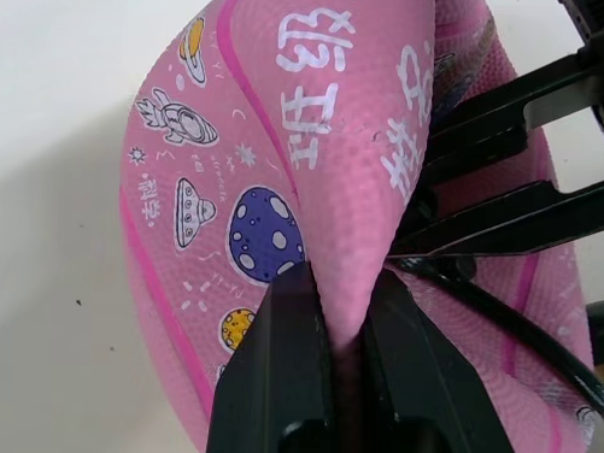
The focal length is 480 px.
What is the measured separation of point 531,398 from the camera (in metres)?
0.120

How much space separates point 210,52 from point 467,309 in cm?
9.6

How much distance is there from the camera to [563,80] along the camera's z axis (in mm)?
128

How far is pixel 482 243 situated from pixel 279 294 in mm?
67

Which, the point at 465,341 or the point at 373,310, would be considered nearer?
the point at 373,310

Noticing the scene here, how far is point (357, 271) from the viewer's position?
0.225ft

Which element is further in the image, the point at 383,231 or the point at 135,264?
the point at 135,264

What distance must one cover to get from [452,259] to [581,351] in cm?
4.7

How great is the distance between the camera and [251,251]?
113 millimetres

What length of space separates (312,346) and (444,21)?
0.327 ft

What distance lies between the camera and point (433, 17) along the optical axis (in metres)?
0.093

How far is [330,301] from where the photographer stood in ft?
0.228

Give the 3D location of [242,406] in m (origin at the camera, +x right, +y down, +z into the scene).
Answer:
(-0.008, 0.023, 0.060)

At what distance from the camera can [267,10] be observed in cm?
8.6

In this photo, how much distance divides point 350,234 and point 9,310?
0.647 ft

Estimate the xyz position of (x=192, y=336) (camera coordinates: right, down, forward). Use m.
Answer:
(-0.028, 0.028, 0.121)

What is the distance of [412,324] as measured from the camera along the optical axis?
69 mm

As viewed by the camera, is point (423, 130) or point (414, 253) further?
point (414, 253)

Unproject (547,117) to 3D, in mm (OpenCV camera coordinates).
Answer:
(68, -30, 134)

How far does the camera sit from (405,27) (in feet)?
0.272

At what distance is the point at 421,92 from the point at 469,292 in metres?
0.072
